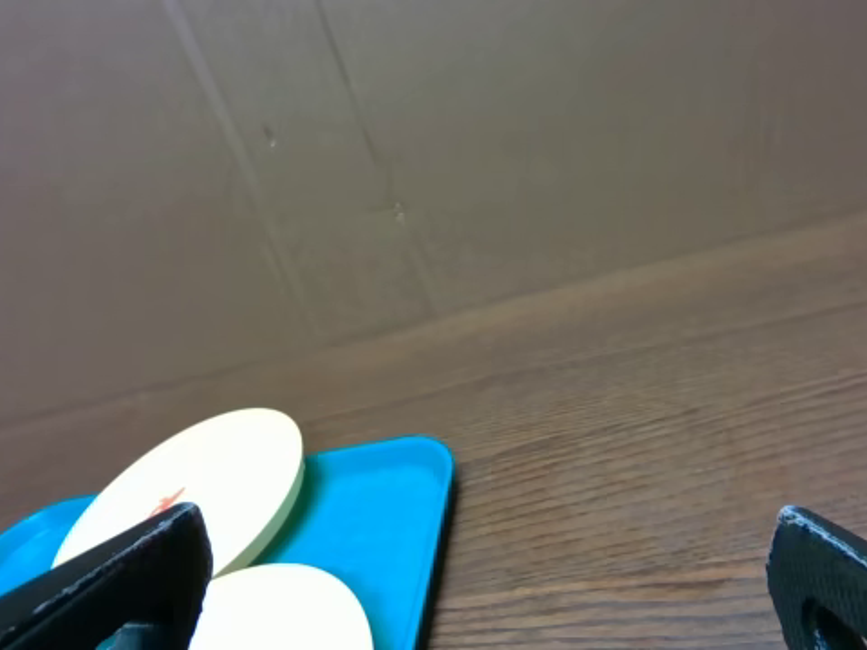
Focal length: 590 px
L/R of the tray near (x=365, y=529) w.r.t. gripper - Left
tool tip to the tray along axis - 21.6 cm
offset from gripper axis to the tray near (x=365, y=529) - 7.9 cm left and 20.7 cm down
